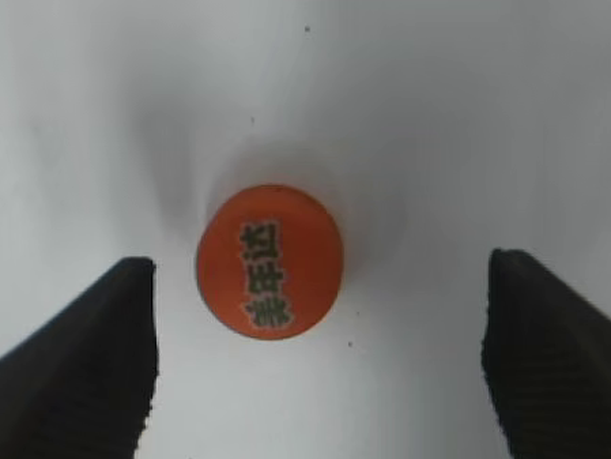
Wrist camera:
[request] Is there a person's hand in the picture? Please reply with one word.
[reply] No
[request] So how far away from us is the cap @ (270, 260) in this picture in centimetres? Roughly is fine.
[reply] 12
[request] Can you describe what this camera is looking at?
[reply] A round, orange-red object with dark Chinese characters on it sits on a pale, whitish surface marked with a few small dark specks. Two dark, blurry shapes, likely the gripper's fingers, reach in at the lower left and lower right. Soft shadows fall across the surface.
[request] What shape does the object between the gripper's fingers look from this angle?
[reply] Round, like a disc
